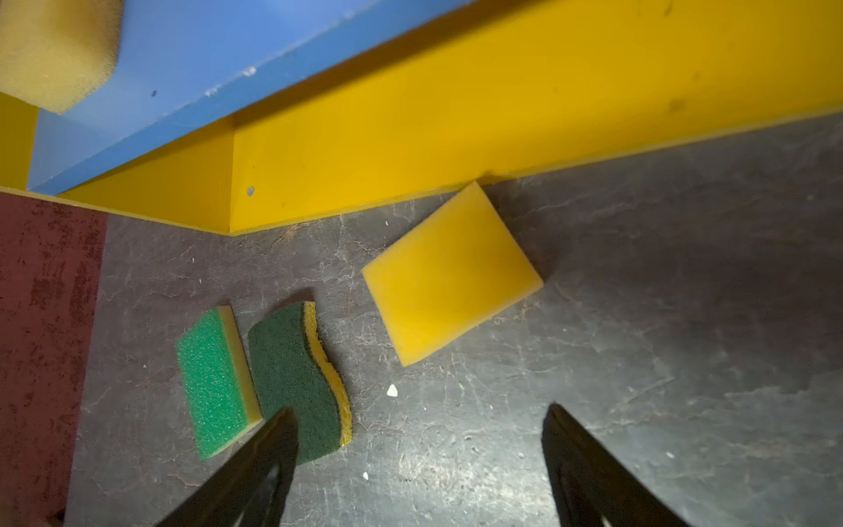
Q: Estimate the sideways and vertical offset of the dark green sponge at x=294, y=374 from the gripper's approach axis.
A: 9.6 cm left, 9.1 cm down
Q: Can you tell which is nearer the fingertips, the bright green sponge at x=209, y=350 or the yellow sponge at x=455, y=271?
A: the yellow sponge
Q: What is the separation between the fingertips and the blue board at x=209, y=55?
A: 14.9 cm
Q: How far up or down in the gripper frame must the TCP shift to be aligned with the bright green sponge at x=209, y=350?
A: 11.4 cm down
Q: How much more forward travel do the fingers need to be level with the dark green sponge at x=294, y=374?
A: 10.6 cm
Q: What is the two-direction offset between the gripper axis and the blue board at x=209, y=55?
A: 8.1 cm left, 10.2 cm up
